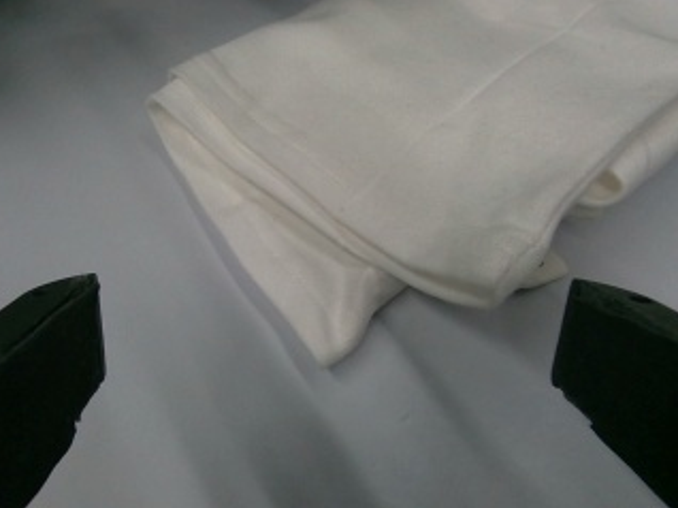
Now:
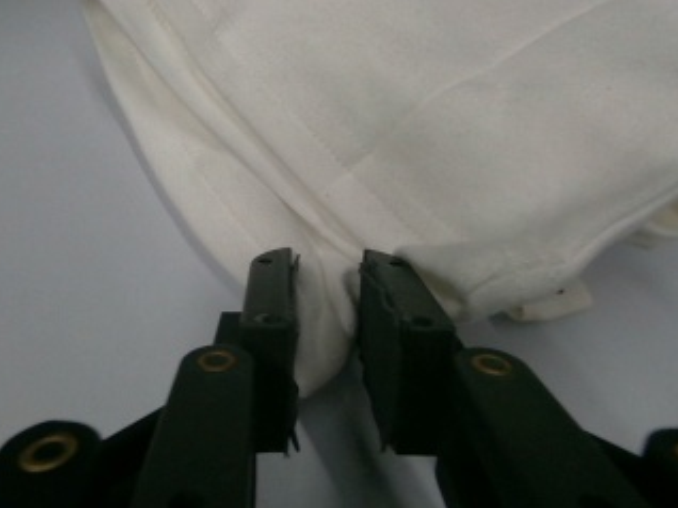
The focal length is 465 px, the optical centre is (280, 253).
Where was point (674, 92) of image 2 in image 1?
[584, 105]
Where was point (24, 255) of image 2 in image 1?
[118, 290]
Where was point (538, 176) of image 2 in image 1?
[494, 176]
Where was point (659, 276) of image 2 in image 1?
[620, 246]
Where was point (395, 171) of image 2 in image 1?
[393, 189]
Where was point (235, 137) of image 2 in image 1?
[271, 181]
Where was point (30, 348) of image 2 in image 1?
[131, 358]
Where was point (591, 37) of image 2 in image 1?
[526, 74]
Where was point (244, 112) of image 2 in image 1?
[275, 162]
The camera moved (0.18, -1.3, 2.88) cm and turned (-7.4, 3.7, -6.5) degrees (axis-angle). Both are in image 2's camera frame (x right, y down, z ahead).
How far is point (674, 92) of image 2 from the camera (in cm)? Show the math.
In image 1: (584, 105)
Lens distortion: small
Without the rotation = (584, 105) rotated by (7.4, -3.7, 6.5) degrees = (573, 78)
Shift in x = 573 - 674 = -101 px
Pixels from centre = 573 - 280 = 293 px
Depth = (focal length * move right - pixels from centre * move ahead) / shift = (465 * 0.18 - 293 * 2.88) / (-101) = (83.7 - 843.84) / (-101) = -760.14 / (-101) = 7.5 cm
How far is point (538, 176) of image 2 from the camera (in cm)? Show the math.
In image 1: (494, 176)
Lens distortion: small
Without the rotation = (494, 176) rotated by (7.4, -3.7, 6.5) degrees = (474, 139)
Shift in x = 474 - 538 = -64 px
Pixels from centre = 474 - 280 = 194 px
Depth = (focal length * move right - pixels from centre * move ahead) / shift = (465 * 0.18 - 194 * 2.88) / (-64) = (83.7 - 558.72) / (-64) = -475.02 / (-64) = 7.4 cm
